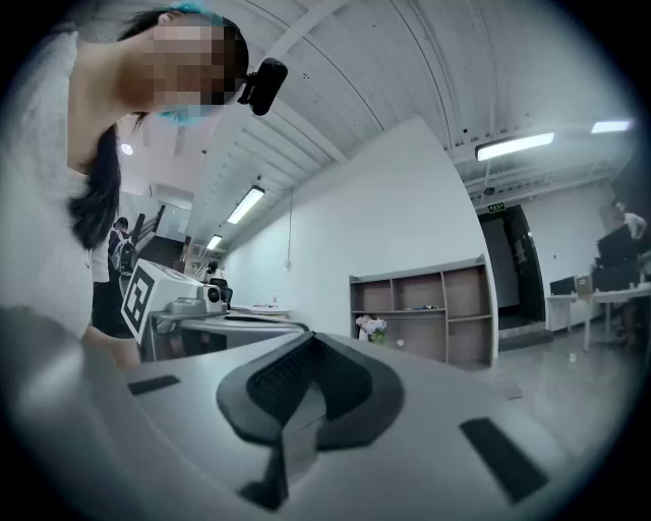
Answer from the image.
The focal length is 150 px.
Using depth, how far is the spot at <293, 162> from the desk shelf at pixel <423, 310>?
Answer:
7.0 feet.
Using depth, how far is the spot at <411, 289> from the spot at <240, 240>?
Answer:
12.4 feet.
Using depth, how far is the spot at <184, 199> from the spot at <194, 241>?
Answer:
5.8 feet.
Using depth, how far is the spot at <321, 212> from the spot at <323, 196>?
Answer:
0.7 feet.
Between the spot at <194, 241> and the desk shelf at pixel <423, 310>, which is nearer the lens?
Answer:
The desk shelf at pixel <423, 310>.
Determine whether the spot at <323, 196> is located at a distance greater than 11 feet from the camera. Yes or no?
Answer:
No.
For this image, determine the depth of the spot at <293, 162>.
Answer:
5.9 feet.
